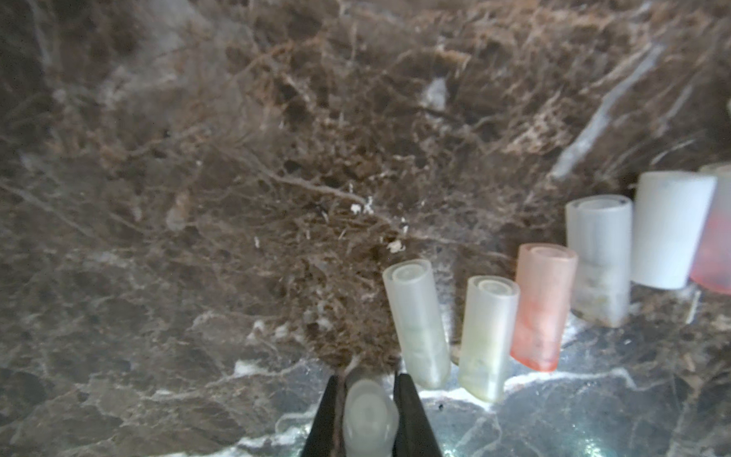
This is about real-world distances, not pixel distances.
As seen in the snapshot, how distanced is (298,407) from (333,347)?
0.092 feet

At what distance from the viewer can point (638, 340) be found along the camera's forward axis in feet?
0.336

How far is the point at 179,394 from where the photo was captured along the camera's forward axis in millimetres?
102

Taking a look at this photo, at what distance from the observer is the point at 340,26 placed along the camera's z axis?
75mm

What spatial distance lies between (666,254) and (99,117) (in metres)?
0.167

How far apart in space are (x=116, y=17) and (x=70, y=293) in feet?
0.262

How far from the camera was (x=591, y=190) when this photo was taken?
0.289ft

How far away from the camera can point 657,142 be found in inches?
3.34

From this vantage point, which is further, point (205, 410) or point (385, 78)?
point (205, 410)

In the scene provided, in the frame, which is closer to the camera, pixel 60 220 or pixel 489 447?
pixel 60 220

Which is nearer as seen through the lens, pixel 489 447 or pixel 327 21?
pixel 327 21

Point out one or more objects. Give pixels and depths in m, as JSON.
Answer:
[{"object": "held cap", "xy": [368, 428], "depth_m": 0.069}]

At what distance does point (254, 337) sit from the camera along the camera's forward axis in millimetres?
97

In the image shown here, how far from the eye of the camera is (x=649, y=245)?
8.2cm

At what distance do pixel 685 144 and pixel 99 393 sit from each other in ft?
0.695

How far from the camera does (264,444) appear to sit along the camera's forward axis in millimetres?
109

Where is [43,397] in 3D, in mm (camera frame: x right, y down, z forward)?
(-116, 57, 101)

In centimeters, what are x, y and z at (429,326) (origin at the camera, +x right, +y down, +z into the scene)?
(2.0, 2.9, 8.9)
